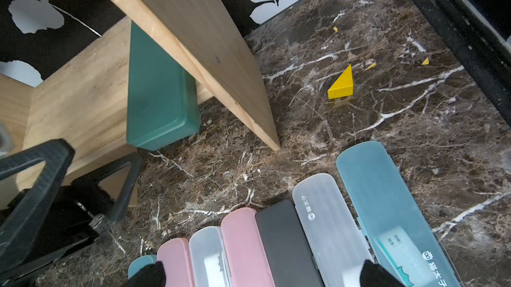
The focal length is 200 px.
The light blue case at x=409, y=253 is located 27 cm from the end effector's fingertips.
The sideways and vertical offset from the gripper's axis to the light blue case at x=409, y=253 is 19 cm right and 14 cm down.
